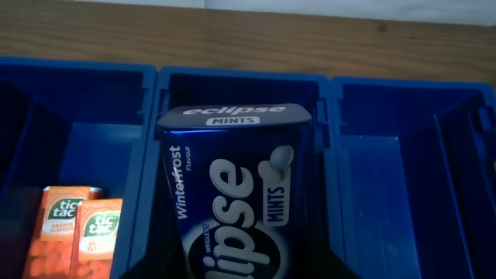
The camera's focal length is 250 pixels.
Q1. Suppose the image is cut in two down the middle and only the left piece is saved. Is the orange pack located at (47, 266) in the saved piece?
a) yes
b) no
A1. a) yes

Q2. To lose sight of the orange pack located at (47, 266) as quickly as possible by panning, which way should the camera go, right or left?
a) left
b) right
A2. b) right

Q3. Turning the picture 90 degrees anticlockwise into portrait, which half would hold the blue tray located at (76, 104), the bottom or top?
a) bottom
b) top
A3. a) bottom

